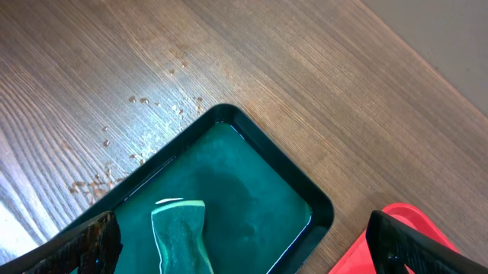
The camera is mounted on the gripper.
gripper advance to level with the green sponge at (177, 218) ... 12.1 centimeters.
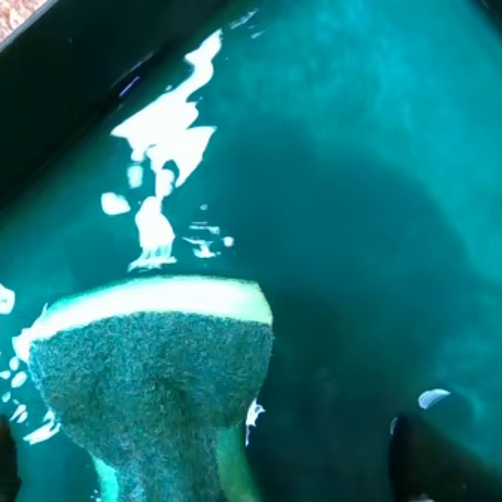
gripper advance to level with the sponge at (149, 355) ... 1.7 centimeters.
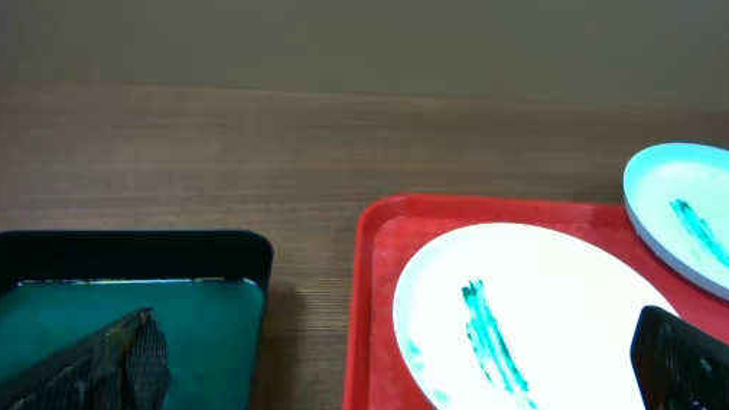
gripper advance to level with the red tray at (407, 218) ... 27.0 centimeters.
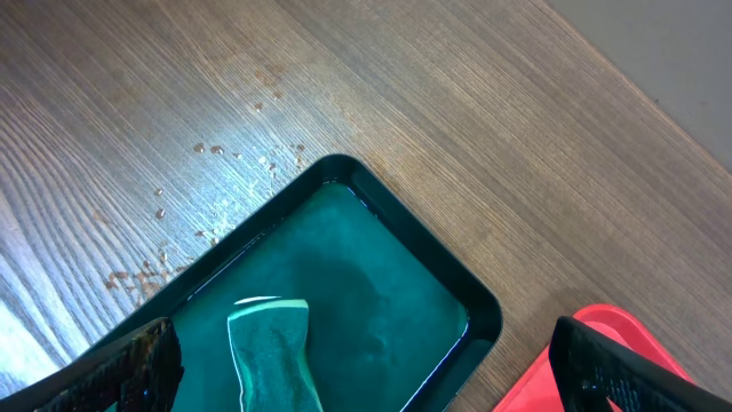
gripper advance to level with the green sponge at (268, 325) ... 12.4 centimeters.
